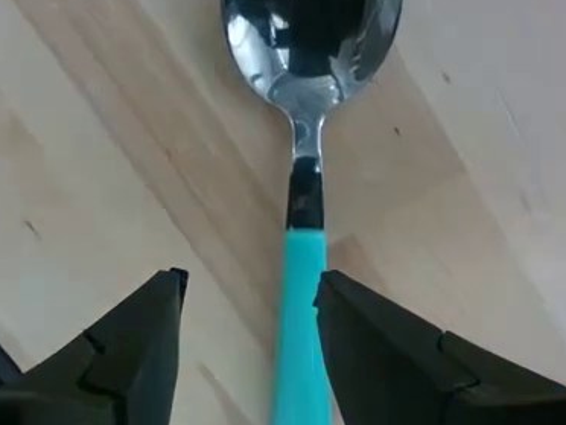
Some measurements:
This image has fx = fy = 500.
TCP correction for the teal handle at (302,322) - Right 1.3 cm; down 1.6 cm
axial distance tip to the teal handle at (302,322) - 1.4 cm
